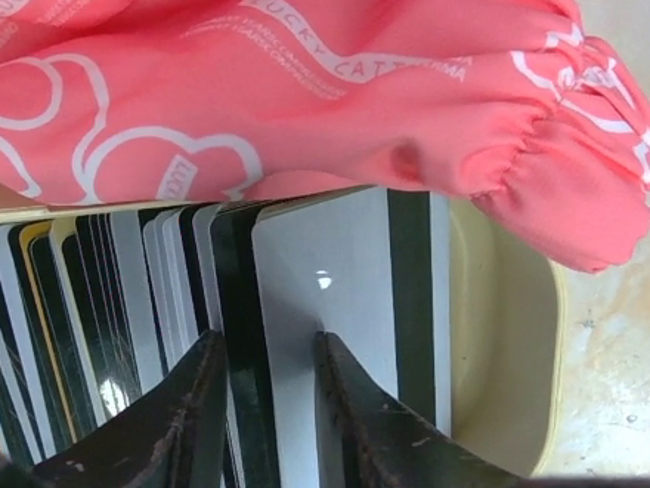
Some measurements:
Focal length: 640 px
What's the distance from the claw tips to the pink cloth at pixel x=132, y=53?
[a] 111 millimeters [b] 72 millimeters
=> b
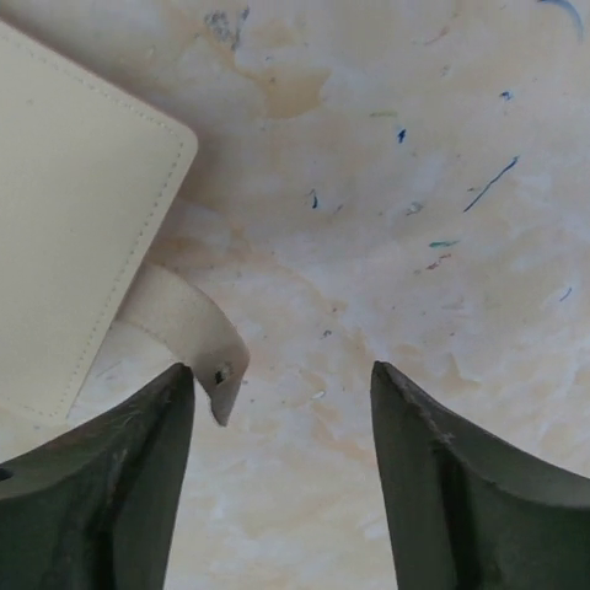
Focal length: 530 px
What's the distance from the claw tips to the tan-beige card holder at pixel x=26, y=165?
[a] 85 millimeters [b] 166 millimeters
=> a
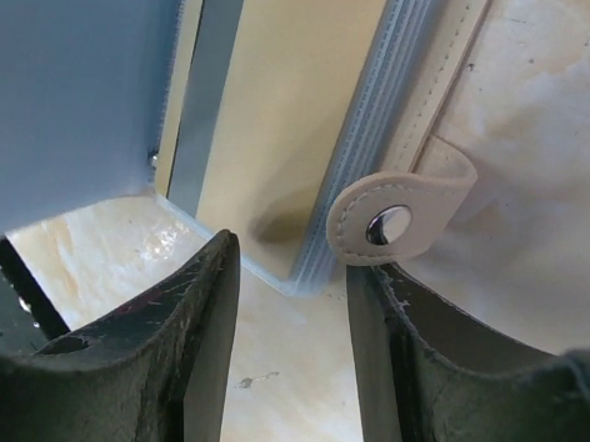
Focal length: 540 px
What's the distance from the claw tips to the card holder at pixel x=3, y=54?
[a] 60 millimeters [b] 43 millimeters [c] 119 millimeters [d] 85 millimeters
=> d
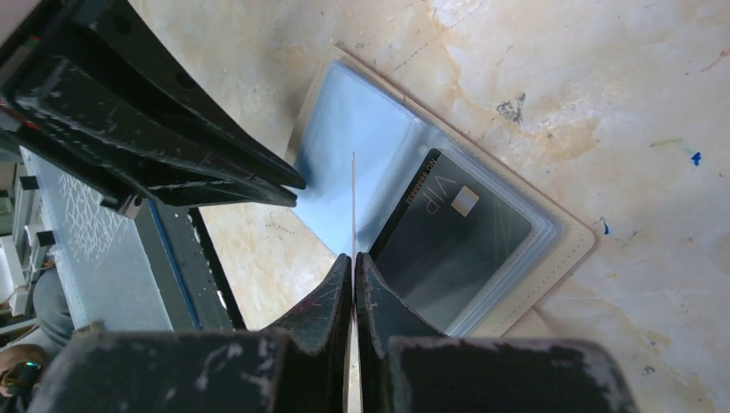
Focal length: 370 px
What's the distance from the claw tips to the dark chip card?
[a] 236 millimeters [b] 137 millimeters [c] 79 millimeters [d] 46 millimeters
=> d
